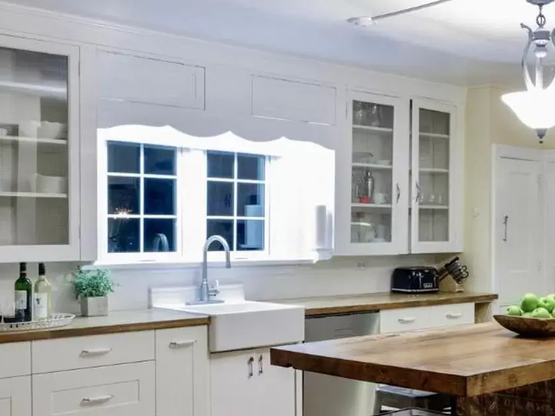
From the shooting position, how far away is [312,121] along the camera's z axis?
520cm

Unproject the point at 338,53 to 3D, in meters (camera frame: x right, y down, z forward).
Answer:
(0.37, -0.91, 4.94)

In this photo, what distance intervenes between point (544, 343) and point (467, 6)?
1.67 metres

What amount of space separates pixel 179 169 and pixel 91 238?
851 mm

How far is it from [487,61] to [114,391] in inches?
113

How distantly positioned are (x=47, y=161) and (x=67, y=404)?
1.19 m

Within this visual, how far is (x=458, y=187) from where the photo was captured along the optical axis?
5913 mm

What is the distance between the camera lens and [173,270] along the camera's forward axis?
4.90 m

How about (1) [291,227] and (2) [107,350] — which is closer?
(2) [107,350]

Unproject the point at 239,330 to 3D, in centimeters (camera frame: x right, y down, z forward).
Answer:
(-19, 64, 442)

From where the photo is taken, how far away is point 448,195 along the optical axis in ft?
19.3

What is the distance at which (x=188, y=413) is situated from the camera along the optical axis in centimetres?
430

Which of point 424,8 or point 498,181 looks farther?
point 498,181

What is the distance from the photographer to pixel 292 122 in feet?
16.8

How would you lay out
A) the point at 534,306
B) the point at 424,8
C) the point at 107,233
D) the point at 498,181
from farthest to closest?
the point at 498,181 → the point at 107,233 → the point at 424,8 → the point at 534,306

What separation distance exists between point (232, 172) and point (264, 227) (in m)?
0.41

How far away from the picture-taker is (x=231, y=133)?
4.87 metres

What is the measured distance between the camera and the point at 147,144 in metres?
4.95

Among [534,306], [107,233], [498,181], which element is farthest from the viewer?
[498,181]

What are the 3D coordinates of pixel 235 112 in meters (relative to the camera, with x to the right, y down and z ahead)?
(-0.23, -0.55, 4.90)

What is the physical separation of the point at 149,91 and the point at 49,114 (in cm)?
54

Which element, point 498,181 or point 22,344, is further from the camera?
point 498,181

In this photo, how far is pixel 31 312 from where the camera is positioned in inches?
164
